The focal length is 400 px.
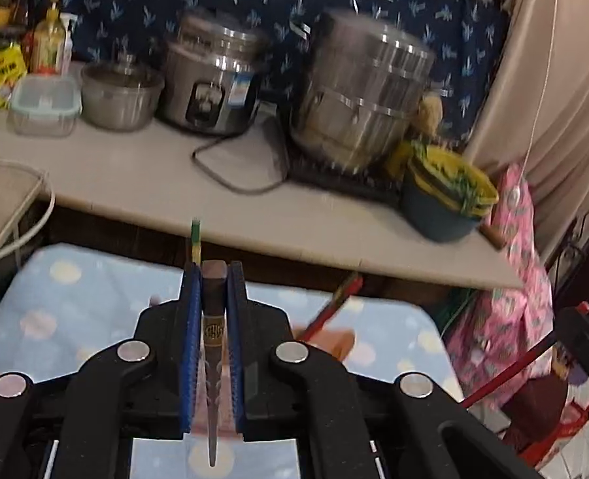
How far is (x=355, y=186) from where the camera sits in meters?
0.89

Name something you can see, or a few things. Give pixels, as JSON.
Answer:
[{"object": "dark brown chopstick", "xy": [212, 392]}, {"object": "green chopstick", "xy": [194, 235]}]

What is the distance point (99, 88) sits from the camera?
704 mm

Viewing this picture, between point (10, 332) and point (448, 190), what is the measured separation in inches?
31.87

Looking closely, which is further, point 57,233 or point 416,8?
point 416,8

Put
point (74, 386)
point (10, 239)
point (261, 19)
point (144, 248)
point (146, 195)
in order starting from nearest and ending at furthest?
point (74, 386), point (10, 239), point (146, 195), point (144, 248), point (261, 19)

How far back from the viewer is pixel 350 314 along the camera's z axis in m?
0.66

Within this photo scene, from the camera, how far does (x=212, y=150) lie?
33.56 inches

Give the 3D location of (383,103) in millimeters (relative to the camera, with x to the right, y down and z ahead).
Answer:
(189, -267, 773)

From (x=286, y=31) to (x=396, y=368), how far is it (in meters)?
0.88

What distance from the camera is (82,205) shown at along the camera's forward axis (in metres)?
0.58

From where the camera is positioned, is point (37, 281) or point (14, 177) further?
point (14, 177)

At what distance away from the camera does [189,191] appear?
0.71 metres

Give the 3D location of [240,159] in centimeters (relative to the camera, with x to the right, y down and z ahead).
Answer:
(-11.7, -17.6, 86.8)

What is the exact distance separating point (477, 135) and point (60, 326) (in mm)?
1178

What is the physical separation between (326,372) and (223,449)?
0.40 m

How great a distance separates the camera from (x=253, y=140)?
3.188ft

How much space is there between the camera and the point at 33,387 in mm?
63
